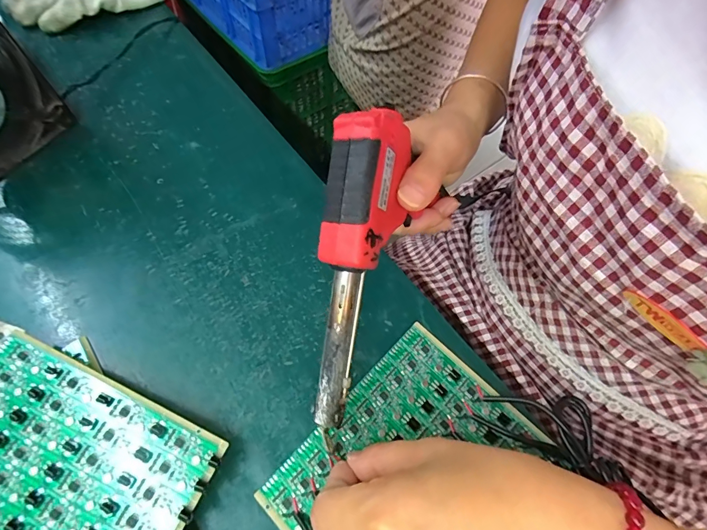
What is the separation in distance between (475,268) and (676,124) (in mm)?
219

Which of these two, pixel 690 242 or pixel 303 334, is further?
pixel 303 334

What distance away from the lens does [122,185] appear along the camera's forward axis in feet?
1.025

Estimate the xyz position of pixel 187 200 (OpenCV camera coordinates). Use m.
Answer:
(-0.133, -0.051, 0.311)

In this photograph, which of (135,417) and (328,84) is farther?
(328,84)

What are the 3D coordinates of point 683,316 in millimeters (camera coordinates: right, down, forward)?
(156, 24, 183)

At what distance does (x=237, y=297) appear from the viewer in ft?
0.898

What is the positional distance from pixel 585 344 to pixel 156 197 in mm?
350

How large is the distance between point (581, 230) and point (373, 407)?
0.160 metres

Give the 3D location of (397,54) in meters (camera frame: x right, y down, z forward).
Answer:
(0.071, -0.340, 0.627)

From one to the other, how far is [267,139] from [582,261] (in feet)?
0.830

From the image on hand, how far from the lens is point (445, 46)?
0.607 m

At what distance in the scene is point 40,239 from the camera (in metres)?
0.289

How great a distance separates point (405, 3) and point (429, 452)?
1.921 ft

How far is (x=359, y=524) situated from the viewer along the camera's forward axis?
6.10 inches

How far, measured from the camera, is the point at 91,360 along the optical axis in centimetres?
25.3

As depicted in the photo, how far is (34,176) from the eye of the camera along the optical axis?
0.314 metres

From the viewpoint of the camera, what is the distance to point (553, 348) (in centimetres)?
30.8

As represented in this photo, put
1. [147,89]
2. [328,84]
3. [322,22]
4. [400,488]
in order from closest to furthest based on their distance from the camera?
1. [400,488]
2. [147,89]
3. [322,22]
4. [328,84]

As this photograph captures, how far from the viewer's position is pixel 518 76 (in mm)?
242

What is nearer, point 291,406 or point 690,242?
point 690,242

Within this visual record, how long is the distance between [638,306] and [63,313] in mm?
351

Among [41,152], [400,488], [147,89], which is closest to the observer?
[400,488]
